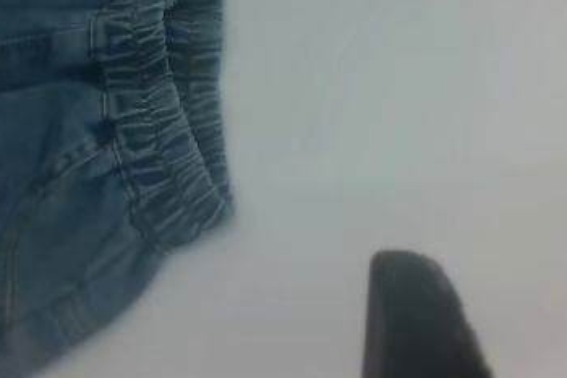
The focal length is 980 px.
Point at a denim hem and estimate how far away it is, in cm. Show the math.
Pixel: (161, 30)
Opposite edges: (104, 79), (218, 77)
Apparent span = sqrt((218 - 104)^2 + (79 - 77)^2) = 114 px
True span: about 6.3 cm
Depth = focal length * true span / apparent span = 980 * 6.3 / 114 = 54.2 cm
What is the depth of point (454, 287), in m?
0.454
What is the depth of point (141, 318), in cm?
46.8
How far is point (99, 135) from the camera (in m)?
0.528
